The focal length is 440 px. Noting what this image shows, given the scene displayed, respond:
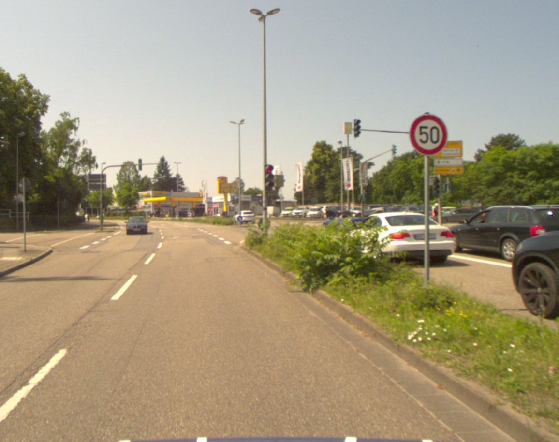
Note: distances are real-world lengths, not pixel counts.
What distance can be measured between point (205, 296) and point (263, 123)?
485 inches

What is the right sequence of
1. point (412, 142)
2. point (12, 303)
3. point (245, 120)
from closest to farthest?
point (412, 142)
point (12, 303)
point (245, 120)

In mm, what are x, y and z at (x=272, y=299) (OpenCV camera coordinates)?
(-208, 1459, 8343)

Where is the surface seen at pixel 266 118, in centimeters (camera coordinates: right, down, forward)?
(-76, -456, 1965)

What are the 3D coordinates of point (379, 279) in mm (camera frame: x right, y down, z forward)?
(1581, 968, 7786)

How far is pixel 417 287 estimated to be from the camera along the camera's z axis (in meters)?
7.25

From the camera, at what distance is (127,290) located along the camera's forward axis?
30.5ft

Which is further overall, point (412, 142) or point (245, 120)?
point (245, 120)

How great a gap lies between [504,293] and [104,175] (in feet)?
126

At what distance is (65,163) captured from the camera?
56637 millimetres

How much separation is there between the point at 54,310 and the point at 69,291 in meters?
1.91

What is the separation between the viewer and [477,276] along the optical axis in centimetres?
1079

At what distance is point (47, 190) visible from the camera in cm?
4837

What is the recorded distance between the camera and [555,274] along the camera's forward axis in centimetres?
629

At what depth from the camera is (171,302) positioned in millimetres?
8096

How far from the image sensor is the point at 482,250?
13.4 metres

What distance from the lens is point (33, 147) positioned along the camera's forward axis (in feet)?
148

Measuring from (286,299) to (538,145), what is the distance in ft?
193

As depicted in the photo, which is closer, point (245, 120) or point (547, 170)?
point (245, 120)

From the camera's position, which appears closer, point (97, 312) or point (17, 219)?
point (97, 312)

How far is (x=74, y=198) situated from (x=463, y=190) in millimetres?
48501

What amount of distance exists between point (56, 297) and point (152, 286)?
2.13 metres

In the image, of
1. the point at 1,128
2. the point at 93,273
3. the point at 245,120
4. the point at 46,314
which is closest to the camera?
the point at 46,314
